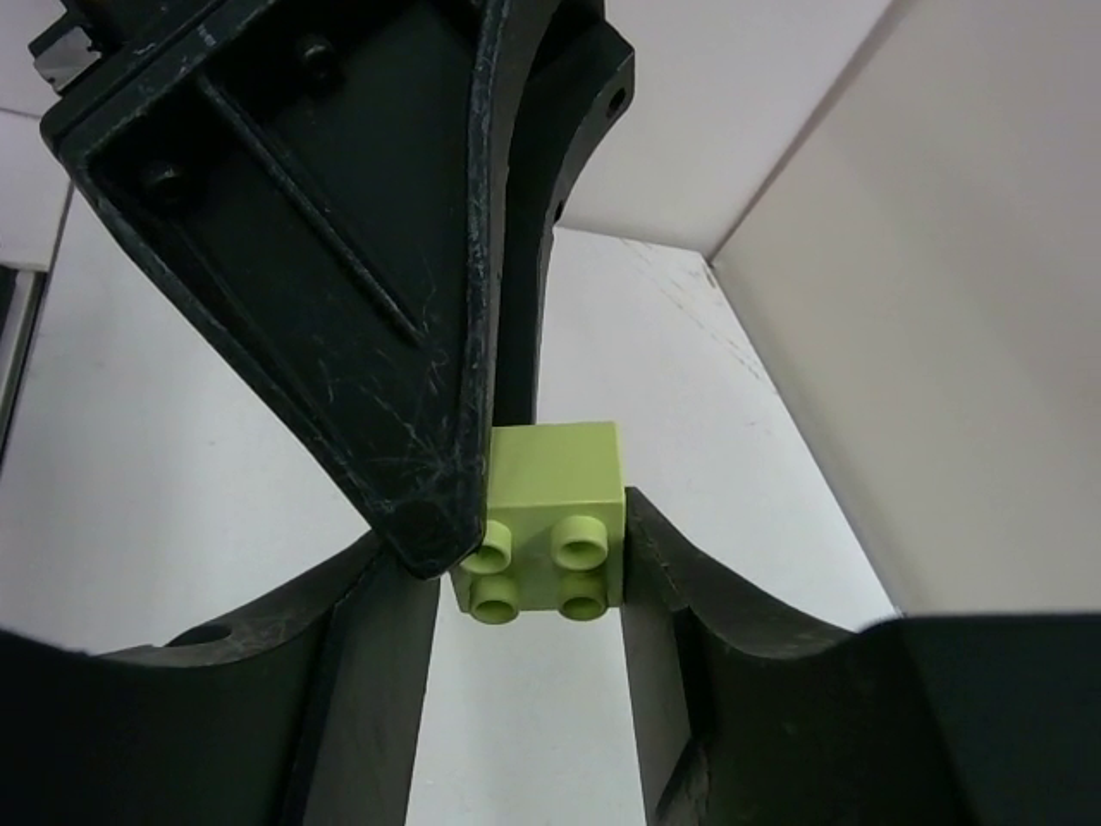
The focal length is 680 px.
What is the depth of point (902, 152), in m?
0.693
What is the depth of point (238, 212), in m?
0.107
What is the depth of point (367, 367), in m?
0.107
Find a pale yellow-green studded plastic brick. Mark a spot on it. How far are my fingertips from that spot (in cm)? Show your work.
Where the fingertips would meet: at (530, 506), depth ≈ 14.9 cm
Pale yellow-green studded plastic brick: at (553, 549), depth ≈ 12.0 cm
Ahead = object depth - fingertip depth = 12.0 - 14.9 = -2.9 cm
Right of the fingertips ≈ 0.5 cm
Down from the fingertips ≈ 0.4 cm
Total distance = sqrt(ahead^2 + right^2 + down^2) = sqrt((-2.9)^2 + 0.5^2 + 0.4^2) = 3.0 cm
